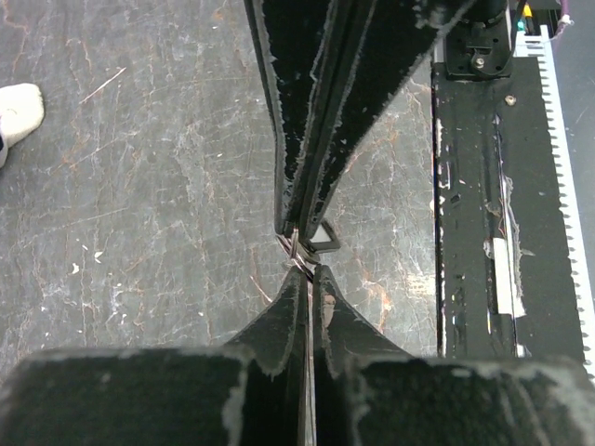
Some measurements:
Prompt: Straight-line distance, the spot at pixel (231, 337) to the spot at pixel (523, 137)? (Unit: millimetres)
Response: About 347 millimetres, straight-line.

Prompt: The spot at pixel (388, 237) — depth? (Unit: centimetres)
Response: Roughly 37.7 centimetres from the viewpoint.

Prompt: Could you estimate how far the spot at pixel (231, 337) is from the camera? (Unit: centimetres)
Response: Depth: 36.2 centimetres.

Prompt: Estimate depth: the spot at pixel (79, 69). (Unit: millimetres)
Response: Close to 510 millimetres.

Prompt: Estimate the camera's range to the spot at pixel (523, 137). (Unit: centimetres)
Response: Roughly 39.6 centimetres from the viewpoint.

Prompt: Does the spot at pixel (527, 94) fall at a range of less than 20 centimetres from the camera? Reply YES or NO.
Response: NO

